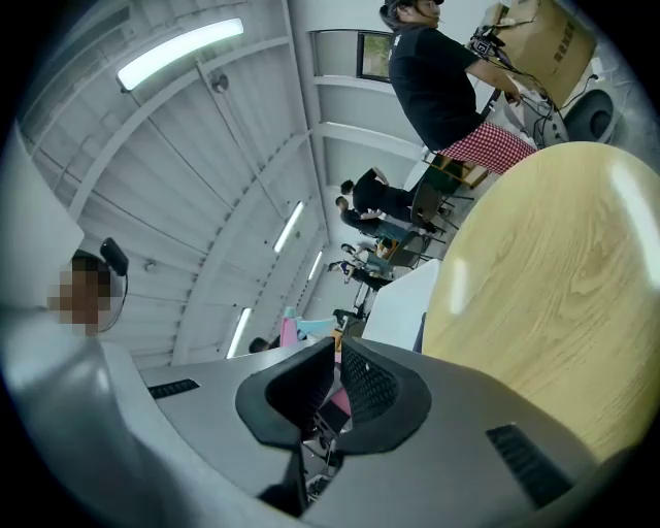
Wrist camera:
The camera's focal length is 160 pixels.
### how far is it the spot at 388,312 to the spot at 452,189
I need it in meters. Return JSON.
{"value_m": 1.744}

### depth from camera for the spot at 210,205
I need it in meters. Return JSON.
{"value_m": 1.454}

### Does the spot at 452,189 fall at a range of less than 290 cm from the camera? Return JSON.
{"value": true}

